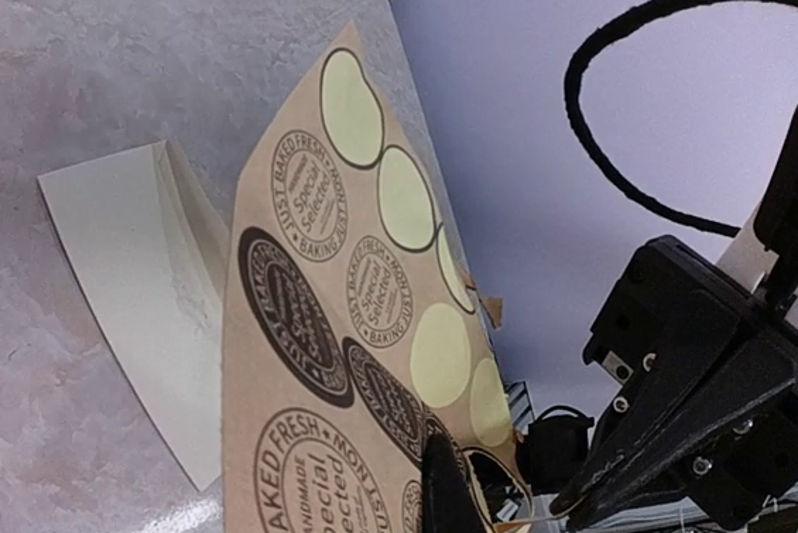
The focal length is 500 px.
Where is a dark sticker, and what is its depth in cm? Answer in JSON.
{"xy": [286, 306], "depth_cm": 7.3}
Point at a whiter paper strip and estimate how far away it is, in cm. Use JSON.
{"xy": [140, 231], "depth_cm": 29.6}
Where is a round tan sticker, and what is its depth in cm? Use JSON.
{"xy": [317, 489], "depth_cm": 5.9}
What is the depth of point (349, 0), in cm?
66.9
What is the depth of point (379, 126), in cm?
11.6
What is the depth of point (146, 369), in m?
0.265
